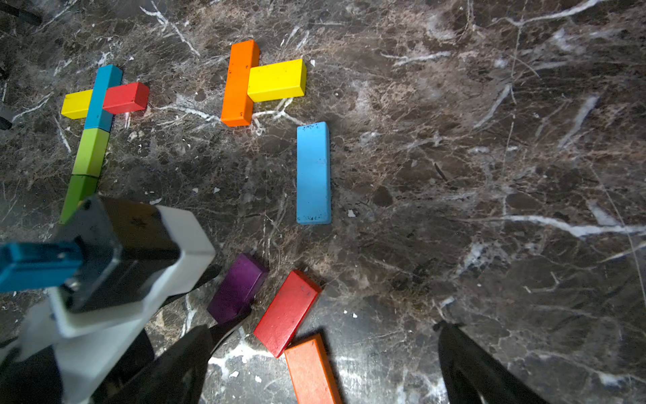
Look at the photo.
Say the depth of the blue block seen at (x=313, y=173). In centimetres, please. Roughly is fine. Digits only. 20
To get the tool pointing straight at the blue block seen at (x=313, y=173), which way do I go and by how much, in centimetres? Roughly is fine. Digits only. Positive means right and down. [-1, -2]
